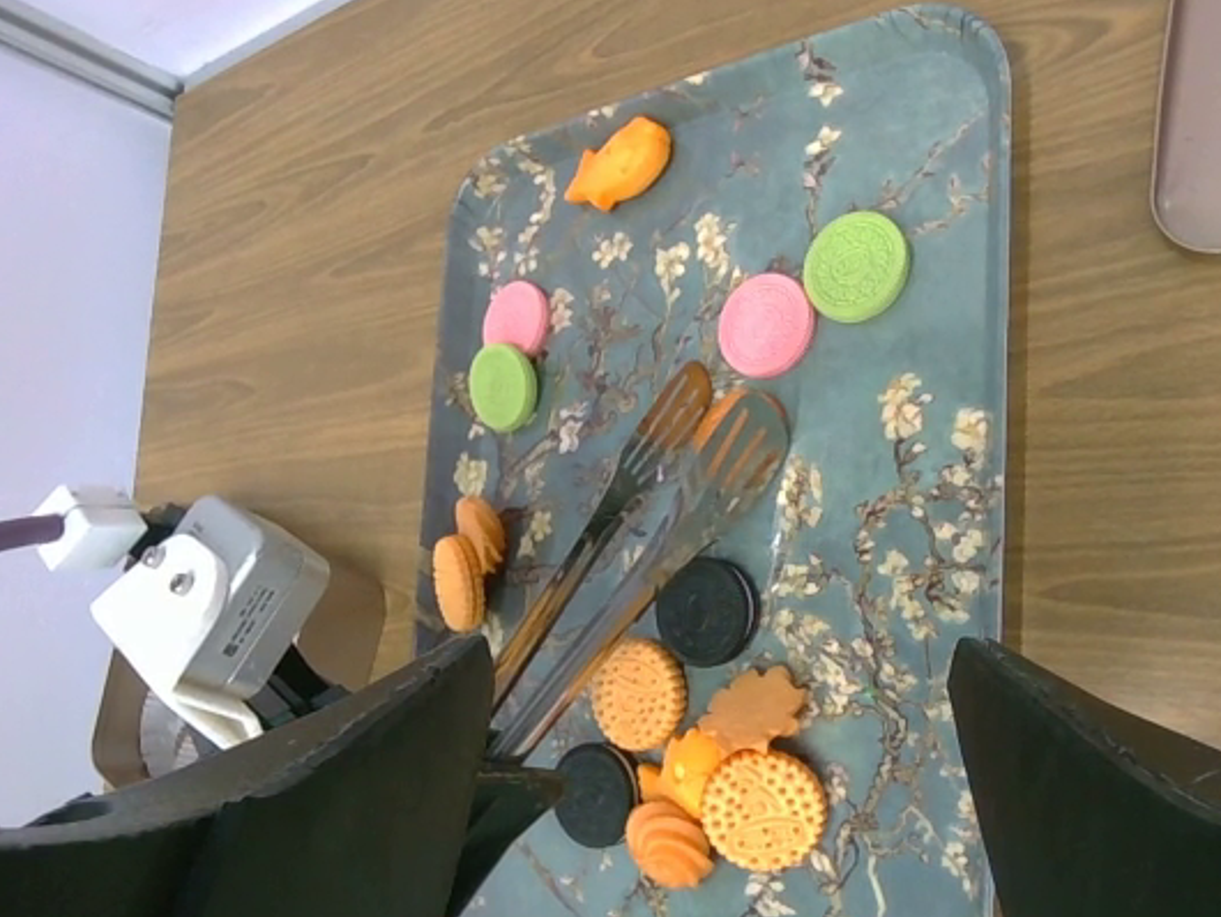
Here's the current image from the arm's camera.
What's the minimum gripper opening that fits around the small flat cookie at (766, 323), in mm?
45 mm.

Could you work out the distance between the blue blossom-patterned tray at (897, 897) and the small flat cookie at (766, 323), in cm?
23.3 cm.

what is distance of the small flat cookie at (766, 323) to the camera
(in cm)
38.1 cm.

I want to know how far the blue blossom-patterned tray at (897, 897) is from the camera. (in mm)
333 mm.

